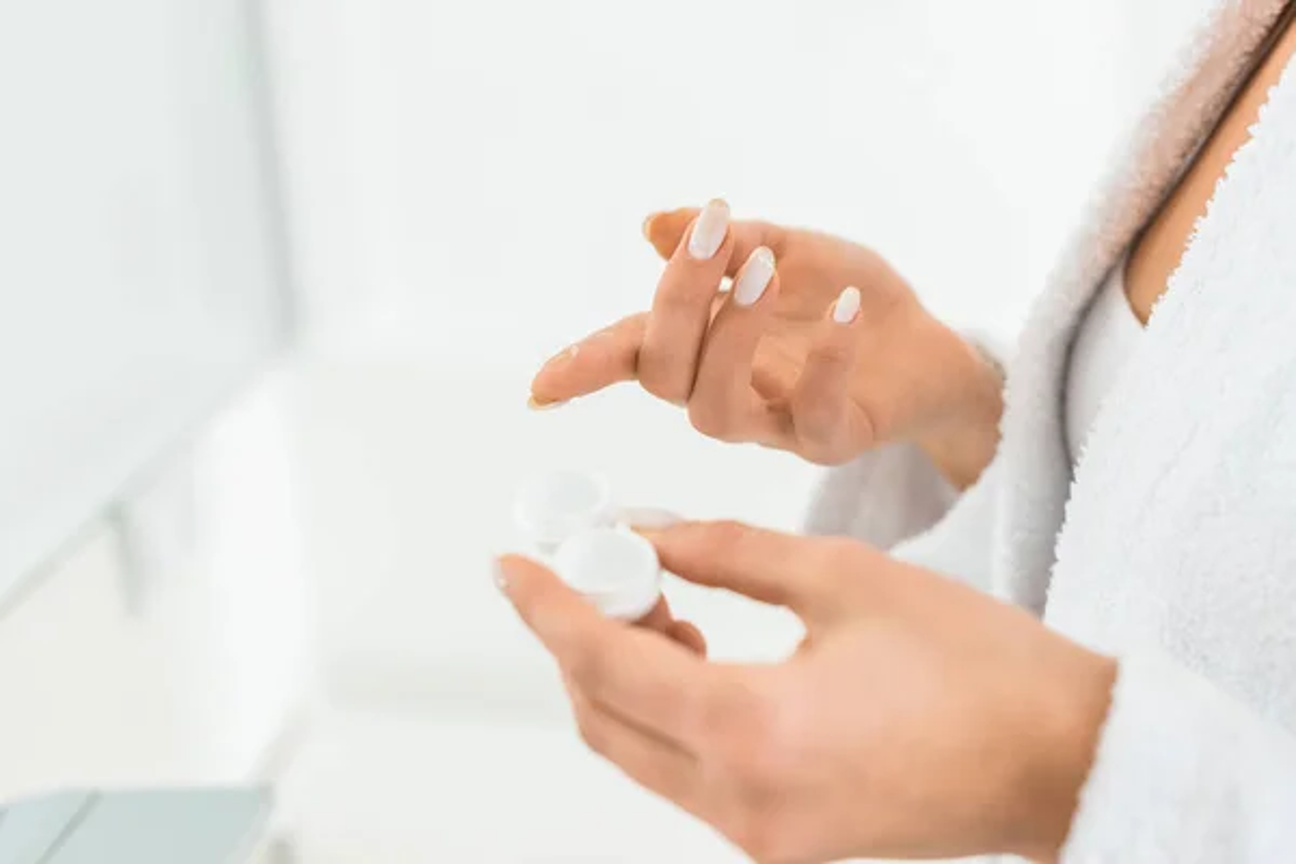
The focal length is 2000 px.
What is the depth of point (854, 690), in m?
0.478
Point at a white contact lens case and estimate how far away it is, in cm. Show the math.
Location: (590, 543)
Edges: (532, 478), (651, 610)
Apparent size = √((651 − 532)² + (610 − 478)²) = 178 px
Actual size ≈ 5.0 cm
Distance = focal length × actual size / apparent size = 2000 × 5.0 / 178 = 56.2 cm
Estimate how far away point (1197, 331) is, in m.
0.578
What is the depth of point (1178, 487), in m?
0.568
